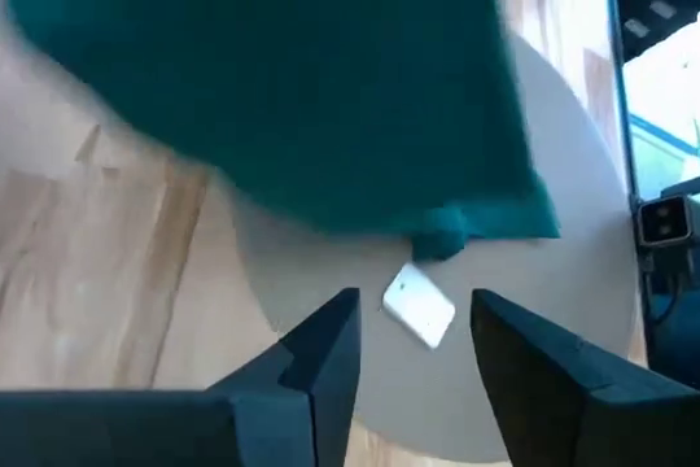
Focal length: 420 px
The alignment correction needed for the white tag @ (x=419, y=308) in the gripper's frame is 0.013m to the right and 0.085m down.
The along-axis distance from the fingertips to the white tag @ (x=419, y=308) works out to 0.152m.
